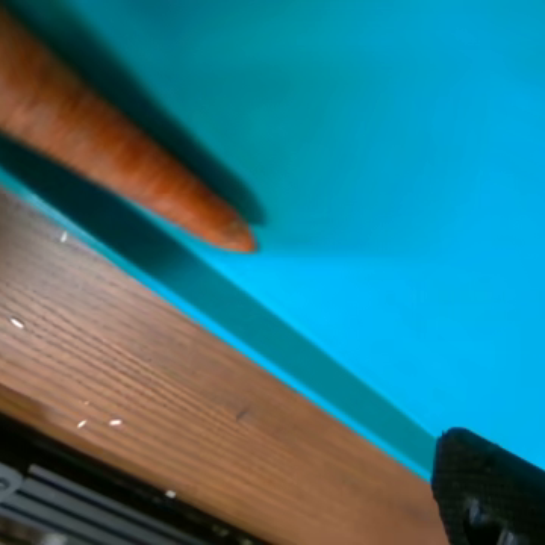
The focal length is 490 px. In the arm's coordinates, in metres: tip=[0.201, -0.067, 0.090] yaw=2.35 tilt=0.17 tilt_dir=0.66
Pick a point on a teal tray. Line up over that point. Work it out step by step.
Teal tray: pixel (436, 141)
Going straight down, the gripper lands at: (205, 225)
Offset right in the picture: about 0.075 m
Offset up in the picture: about 0.026 m
Picture right, in the arm's axes = (cos(yaw), sin(yaw)) = (cos(2.35), sin(2.35)) = (-0.703, 0.711)
Picture up, in the arm's axes = (-sin(yaw), cos(yaw)) = (-0.711, -0.703)
Move = offset right * picture right + offset up * picture up = 0.075 * (-0.703, 0.711) + 0.026 * (-0.711, -0.703) = (-0.071, 0.035) m
New position = tip + move = (0.201, -0.067) + (-0.071, 0.035) = (0.130, -0.032) m
Distance to move = sqrt((-0.071)^2 + 0.035^2) = 0.079 m
Lined up already (within 0.02 m)? 0.079 >= 0.02, so no
